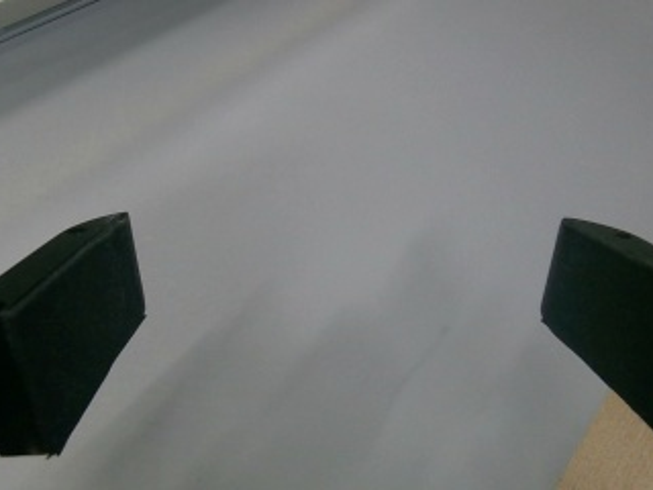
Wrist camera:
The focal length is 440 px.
> Note to self: check how much farther the spot at x=431, y=168 is from the camera than the spot at x=13, y=250.
~32 millimetres.
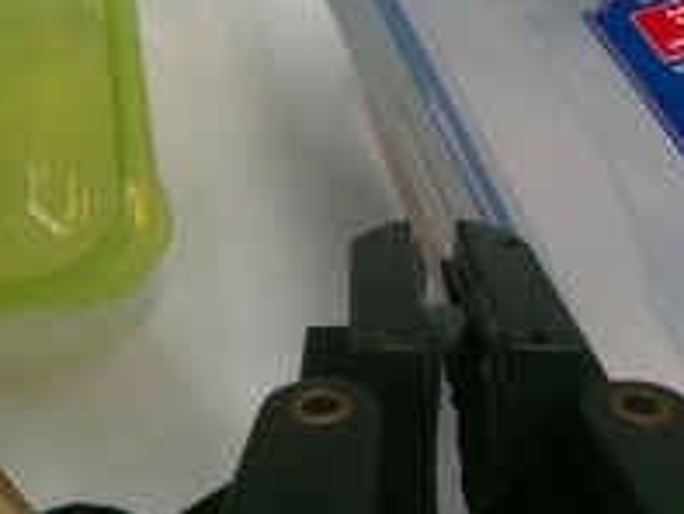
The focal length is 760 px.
> Note to self: check how much farther the spot at x=286, y=248 is from the camera than the spot at x=348, y=456.
~140 millimetres.
